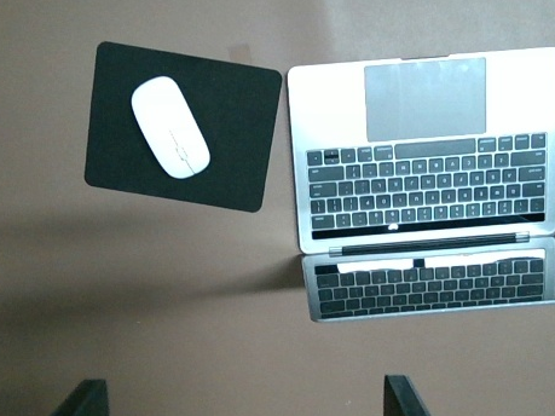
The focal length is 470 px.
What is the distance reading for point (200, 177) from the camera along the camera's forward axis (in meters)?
0.535

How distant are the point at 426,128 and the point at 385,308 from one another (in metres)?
0.240

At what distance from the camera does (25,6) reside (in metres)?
0.503

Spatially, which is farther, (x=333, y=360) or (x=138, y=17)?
(x=333, y=360)

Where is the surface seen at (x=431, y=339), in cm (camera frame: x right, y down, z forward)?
(18.8, 16.0, 56.9)

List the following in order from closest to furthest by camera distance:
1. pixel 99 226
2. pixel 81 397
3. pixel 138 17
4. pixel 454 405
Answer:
1. pixel 81 397
2. pixel 138 17
3. pixel 99 226
4. pixel 454 405

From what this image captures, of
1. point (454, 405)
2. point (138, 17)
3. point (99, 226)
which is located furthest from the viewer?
point (454, 405)

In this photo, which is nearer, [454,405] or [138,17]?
[138,17]

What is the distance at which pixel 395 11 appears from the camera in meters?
0.506

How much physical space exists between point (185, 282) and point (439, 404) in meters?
0.352

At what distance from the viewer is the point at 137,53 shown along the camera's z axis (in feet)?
1.677

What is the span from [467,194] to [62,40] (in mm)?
483

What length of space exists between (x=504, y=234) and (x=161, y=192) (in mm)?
401

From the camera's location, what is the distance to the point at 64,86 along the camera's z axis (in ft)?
1.697

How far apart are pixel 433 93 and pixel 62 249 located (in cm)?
46.1

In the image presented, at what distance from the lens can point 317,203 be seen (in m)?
0.536

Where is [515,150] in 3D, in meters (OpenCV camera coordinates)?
(0.270, -0.065, 0.528)

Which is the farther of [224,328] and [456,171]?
[224,328]

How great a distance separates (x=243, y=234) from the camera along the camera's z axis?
546 mm

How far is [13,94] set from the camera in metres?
0.519

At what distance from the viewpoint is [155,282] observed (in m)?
0.556

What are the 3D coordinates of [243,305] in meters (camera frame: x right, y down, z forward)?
(-0.040, 0.117, 0.561)

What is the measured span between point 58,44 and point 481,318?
1.910 ft
